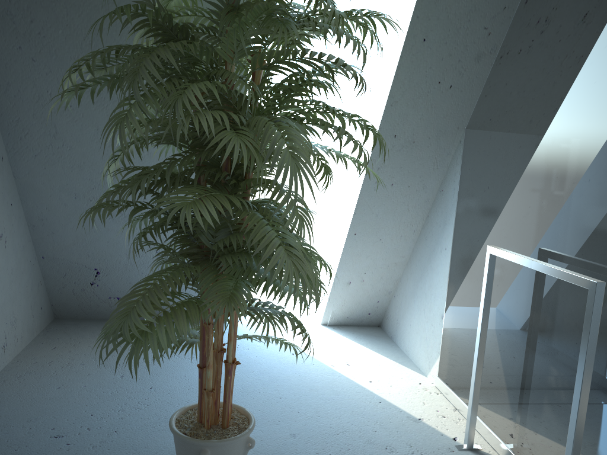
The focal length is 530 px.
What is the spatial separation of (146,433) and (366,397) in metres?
1.06

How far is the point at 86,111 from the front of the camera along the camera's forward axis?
94.9 inches

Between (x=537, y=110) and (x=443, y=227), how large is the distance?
0.92m

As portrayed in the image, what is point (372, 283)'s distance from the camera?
11.3ft

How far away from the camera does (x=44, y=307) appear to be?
3227 millimetres

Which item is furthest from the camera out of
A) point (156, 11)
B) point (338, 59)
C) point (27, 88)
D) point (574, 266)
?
point (27, 88)

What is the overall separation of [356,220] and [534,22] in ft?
4.48

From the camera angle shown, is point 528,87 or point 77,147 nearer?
point 528,87

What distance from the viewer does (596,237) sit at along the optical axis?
5.54 ft

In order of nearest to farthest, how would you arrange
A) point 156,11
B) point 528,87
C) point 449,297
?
point 156,11, point 528,87, point 449,297

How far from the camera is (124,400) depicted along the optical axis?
2.39 m

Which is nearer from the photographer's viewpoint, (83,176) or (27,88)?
(27,88)

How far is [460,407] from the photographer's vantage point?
2.52m

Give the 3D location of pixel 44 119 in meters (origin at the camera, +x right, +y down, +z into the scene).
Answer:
(-1.20, -0.50, 2.43)

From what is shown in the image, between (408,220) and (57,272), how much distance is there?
6.92ft

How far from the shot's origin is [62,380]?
256 centimetres

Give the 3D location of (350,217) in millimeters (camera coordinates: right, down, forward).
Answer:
(274, -57, 3059)

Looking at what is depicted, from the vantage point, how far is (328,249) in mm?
3624

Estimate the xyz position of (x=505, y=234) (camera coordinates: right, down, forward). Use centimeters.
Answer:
(85, 3, 222)

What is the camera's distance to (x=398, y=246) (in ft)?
10.6

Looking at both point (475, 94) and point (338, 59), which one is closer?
point (338, 59)

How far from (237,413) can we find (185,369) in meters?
1.03

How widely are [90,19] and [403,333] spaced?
96.3 inches
